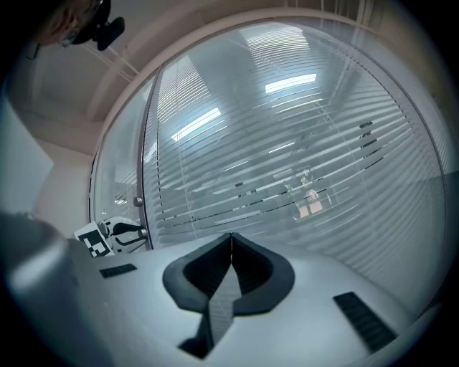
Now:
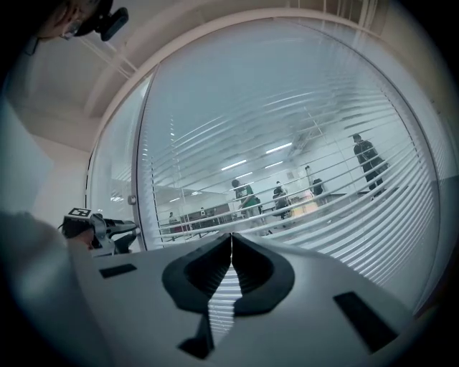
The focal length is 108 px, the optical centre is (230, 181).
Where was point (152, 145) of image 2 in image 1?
[157, 147]
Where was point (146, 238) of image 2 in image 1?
[153, 240]
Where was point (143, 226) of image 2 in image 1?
[149, 227]
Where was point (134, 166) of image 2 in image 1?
[139, 167]
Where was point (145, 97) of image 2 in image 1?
[148, 99]
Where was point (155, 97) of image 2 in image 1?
[159, 99]
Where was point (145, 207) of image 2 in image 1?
[151, 209]
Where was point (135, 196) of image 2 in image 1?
[141, 197]
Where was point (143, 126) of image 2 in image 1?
[148, 127]
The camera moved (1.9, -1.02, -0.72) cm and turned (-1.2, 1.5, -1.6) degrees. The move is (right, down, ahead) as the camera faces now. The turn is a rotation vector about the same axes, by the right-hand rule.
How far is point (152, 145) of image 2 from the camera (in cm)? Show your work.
Match in image 1: (157, 147)
Lens distortion: too large to triangulate
Depth by eye ≈ 32.3 cm
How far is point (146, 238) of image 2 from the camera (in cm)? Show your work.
Match in image 1: (153, 240)
Lens distortion: too large to triangulate
Depth by eye ≈ 26.2 cm
